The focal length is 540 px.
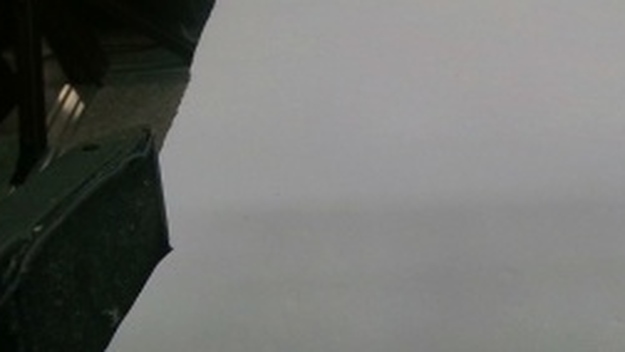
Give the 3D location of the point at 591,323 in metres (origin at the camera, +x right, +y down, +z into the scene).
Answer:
(0.068, 0.036, 0.126)

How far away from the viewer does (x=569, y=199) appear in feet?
0.494

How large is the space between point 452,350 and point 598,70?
126 millimetres

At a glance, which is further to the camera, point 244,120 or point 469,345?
point 244,120

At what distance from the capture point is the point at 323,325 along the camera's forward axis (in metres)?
0.137

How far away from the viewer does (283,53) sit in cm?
21.7

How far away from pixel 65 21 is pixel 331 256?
1305 millimetres

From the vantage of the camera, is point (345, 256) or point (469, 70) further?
point (469, 70)

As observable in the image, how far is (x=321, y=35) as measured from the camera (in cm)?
22.3

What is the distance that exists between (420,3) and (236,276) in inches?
5.90

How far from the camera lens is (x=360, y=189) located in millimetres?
164

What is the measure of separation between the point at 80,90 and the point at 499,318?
1.408 metres

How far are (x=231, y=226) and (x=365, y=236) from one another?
0.039 m

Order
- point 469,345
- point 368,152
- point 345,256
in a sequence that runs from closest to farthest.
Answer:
point 469,345
point 345,256
point 368,152

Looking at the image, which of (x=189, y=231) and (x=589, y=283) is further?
(x=189, y=231)

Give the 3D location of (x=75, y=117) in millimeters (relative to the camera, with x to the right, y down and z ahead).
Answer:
(-570, -144, 1357)

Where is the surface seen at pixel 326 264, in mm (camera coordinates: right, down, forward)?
(4, 24, 148)

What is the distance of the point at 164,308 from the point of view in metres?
0.148

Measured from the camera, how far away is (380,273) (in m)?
0.144

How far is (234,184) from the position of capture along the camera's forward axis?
0.171 metres

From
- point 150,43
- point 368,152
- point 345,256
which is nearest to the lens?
point 345,256

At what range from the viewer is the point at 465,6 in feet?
0.749

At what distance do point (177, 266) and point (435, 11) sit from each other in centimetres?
15.1
